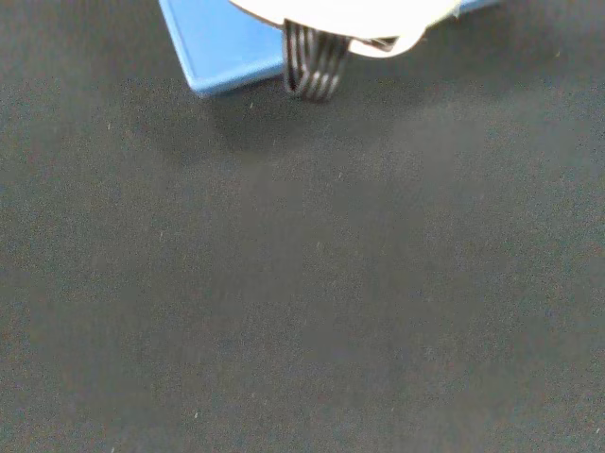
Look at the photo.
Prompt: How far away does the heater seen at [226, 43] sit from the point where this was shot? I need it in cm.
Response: 27.9 centimeters.

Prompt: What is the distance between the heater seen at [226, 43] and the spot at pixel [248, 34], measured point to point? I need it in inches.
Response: 0.4 inches.

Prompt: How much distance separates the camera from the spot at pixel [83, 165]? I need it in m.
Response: 0.282 meters.

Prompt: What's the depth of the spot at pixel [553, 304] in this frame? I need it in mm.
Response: 249 millimeters.

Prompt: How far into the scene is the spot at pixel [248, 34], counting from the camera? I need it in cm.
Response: 27.9 centimeters.

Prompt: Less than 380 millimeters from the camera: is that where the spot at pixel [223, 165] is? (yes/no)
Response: Yes.

